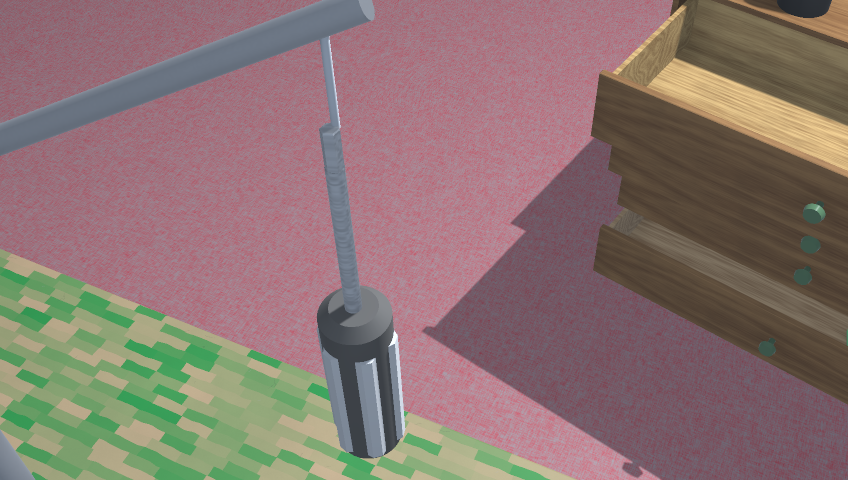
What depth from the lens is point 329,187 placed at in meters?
0.186

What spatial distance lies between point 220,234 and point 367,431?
6.032 feet

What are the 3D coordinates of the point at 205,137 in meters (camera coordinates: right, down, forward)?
(-0.534, -0.250, 2.247)

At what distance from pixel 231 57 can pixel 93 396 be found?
60.3 centimetres

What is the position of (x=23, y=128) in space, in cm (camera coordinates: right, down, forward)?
(-7.9, -2.2, 18.2)

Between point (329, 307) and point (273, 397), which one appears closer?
point (329, 307)

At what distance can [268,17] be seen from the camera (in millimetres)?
2586

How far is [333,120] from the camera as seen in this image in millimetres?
176

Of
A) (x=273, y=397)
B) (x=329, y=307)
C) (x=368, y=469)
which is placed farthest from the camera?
(x=273, y=397)

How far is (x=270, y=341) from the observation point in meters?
1.826

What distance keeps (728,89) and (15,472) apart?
1.356 meters

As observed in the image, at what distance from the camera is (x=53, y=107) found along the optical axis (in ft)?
0.590

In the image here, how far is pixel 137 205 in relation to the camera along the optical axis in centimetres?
209.4

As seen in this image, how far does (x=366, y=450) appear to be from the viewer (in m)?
0.249

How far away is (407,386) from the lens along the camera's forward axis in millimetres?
1746

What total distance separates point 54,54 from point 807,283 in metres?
1.998

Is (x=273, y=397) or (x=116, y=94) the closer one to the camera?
(x=116, y=94)
